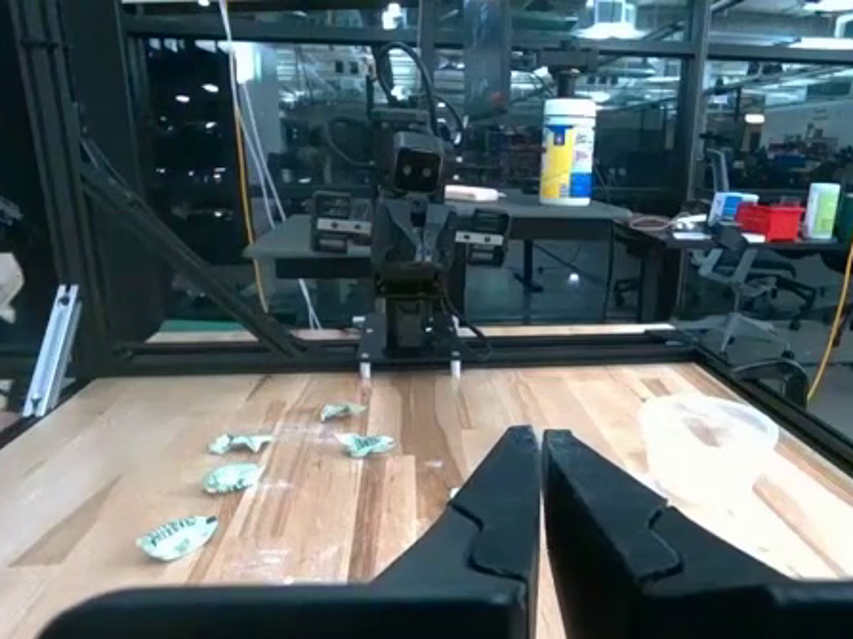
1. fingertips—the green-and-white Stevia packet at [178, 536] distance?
39.8 cm.
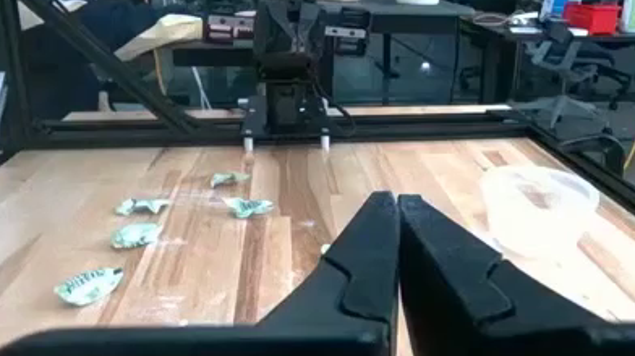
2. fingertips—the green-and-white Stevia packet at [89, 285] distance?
39.9 cm.
